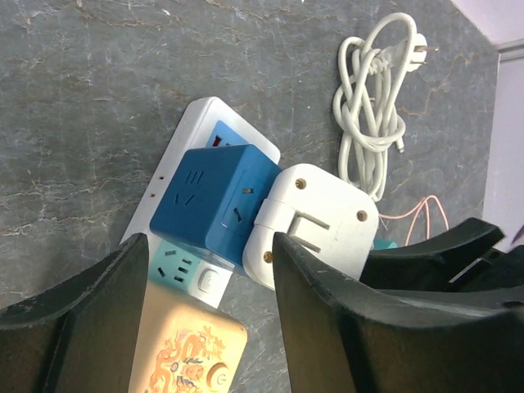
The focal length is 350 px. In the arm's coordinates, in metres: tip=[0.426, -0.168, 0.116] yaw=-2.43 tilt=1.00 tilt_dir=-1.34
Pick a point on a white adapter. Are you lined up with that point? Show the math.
White adapter: pixel (317, 209)
Where the gripper would land if lowered straight down: (117, 221)
Offset right in the picture ≈ 0.057 m
Offset up in the picture ≈ 0.012 m
Picture right, in the arm's axes = (cos(yaw), sin(yaw)) = (cos(-2.43), sin(-2.43)) = (-0.757, -0.653)
Picture up, in the arm's axes = (-sin(yaw), cos(yaw)) = (0.653, -0.757)
Move = offset right × picture right + offset up × picture up = 0.057 × (-0.757, -0.653) + 0.012 × (0.653, -0.757) = (-0.035, -0.046) m
Goal = tip + move = (0.426, -0.168) + (-0.035, -0.046) = (0.391, -0.214) m
Length of the move = √((-0.035)² + (-0.046)²) = 0.058 m
Lined up (within 0.02 m)? 0.058 ≥ 0.02, so no
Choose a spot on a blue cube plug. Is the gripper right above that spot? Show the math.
Blue cube plug: pixel (223, 179)
Where the gripper would land if lowered straight down: (117, 221)
Offset right in the picture ≈ 0.023 m
Offset up in the picture ≈ 0.027 m
Picture right, in the arm's axes = (cos(yaw), sin(yaw)) = (cos(-2.43), sin(-2.43)) = (-0.757, -0.653)
Picture up, in the arm's axes = (-sin(yaw), cos(yaw)) = (0.653, -0.757)
Move = offset right × picture right + offset up × picture up = 0.023 × (-0.757, -0.653) + 0.027 × (0.653, -0.757) = (0.000, -0.035) m
Goal = tip + move = (0.426, -0.168) + (0.000, -0.035) = (0.426, -0.203) m
Length of the move = √(0.000² + (-0.035)²) = 0.035 m
Lined up (within 0.02 m)? 0.035 ≥ 0.02, so no
